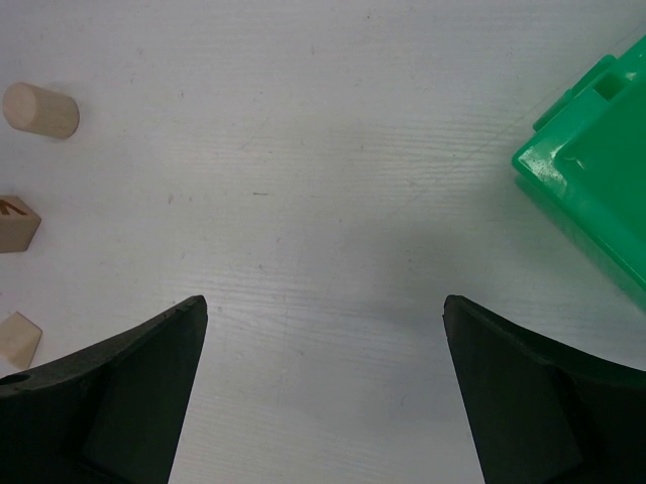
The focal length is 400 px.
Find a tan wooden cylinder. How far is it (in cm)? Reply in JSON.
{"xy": [34, 110], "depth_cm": 24.6}
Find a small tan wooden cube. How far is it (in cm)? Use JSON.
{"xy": [18, 221], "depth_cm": 27.3}
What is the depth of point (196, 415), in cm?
26.1
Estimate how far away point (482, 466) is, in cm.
11.3
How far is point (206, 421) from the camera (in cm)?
25.9
